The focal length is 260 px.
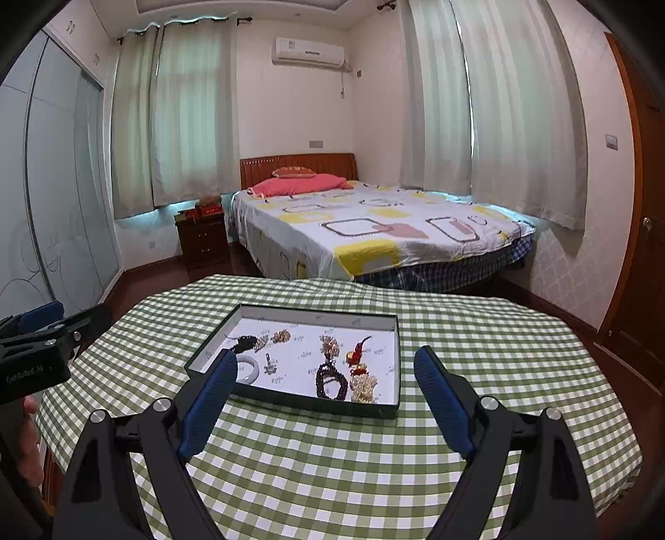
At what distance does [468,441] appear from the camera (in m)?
0.060

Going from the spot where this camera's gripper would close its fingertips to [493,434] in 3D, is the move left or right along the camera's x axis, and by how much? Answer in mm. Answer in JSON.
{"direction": "right", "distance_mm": 51}

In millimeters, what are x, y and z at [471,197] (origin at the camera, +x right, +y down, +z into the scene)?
(1121, -667, 1619)

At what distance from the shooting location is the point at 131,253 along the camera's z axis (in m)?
2.115

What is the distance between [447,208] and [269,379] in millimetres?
1458

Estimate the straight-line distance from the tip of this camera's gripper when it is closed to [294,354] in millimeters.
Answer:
321

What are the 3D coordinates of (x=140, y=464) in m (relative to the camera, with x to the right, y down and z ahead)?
(-0.249, 0.244, 0.210)

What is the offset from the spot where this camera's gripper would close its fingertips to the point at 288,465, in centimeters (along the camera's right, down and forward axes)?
(-4.3, 17.9, 11.8)

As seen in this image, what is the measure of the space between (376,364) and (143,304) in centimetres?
65.3

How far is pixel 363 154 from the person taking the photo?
269.2 cm

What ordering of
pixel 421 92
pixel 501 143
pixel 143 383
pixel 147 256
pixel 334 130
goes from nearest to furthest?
pixel 143 383
pixel 501 143
pixel 421 92
pixel 147 256
pixel 334 130

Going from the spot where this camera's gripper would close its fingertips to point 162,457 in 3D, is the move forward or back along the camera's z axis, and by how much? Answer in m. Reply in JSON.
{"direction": "back", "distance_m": 0.081}

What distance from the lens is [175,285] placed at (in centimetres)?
191.4

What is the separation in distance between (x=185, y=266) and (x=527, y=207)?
288.5cm

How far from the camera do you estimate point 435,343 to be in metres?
0.433

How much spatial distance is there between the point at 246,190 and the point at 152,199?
0.967 meters

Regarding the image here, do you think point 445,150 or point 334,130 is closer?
point 445,150

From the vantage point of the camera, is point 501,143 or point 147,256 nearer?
point 501,143

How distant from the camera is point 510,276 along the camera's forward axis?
1461 millimetres

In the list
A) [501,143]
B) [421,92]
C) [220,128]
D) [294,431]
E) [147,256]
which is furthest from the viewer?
[147,256]

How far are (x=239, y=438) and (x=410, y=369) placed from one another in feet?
0.925

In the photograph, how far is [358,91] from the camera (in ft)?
7.772

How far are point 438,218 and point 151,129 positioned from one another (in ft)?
8.279

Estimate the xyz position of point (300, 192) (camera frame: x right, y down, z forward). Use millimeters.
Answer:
(-206, -817, 2151)

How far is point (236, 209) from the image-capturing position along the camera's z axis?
2.102m

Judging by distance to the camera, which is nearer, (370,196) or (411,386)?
(411,386)

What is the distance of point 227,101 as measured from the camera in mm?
1886
